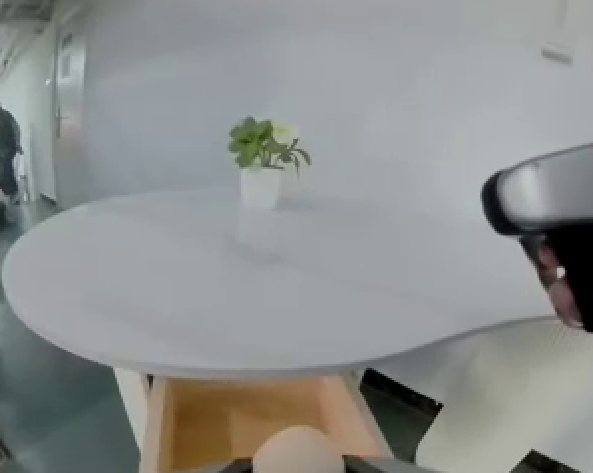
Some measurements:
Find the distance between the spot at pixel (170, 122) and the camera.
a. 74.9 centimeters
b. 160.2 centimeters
b.

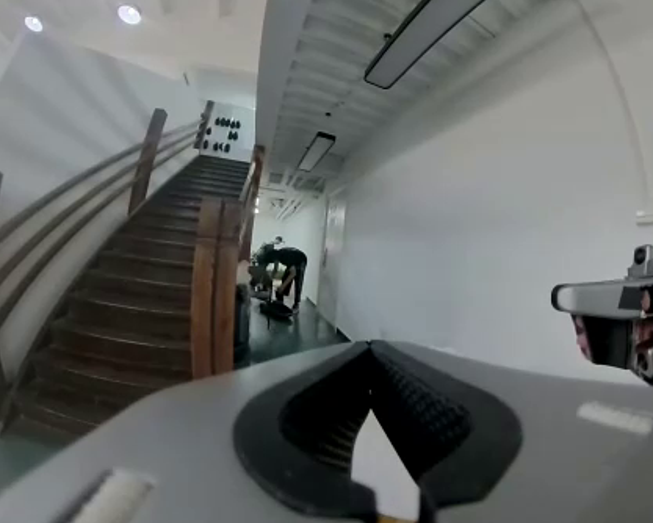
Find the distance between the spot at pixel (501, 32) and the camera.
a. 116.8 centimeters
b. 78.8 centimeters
b.

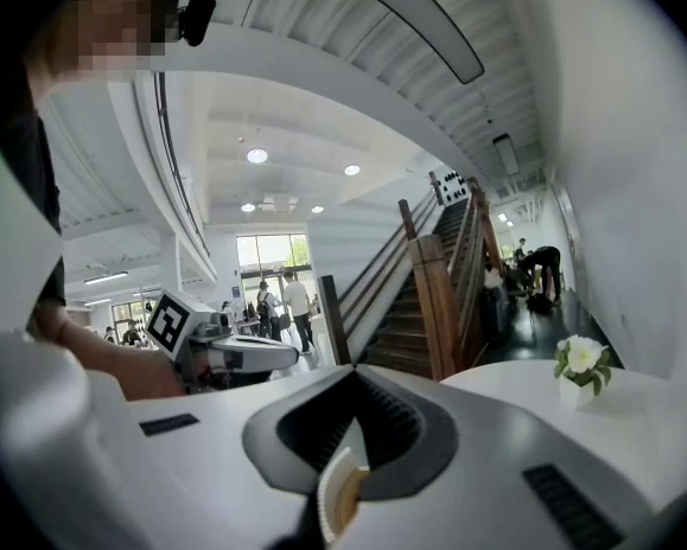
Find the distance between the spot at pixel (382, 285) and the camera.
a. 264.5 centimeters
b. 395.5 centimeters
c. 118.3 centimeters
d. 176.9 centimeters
a.

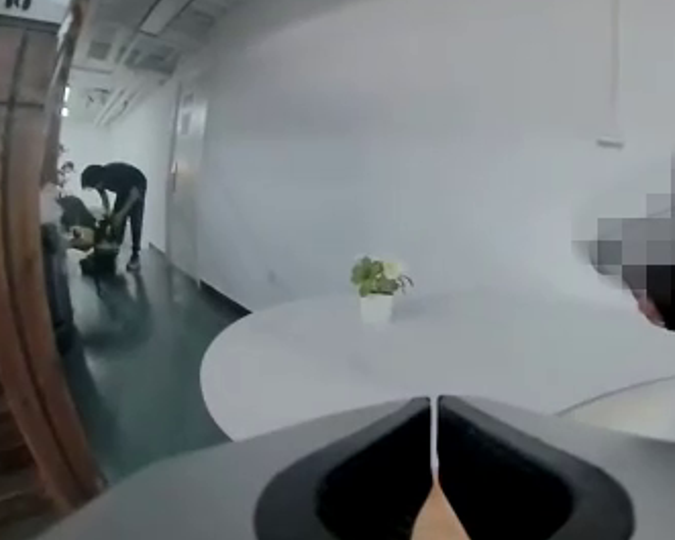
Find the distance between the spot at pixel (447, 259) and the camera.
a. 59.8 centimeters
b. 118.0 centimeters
b.

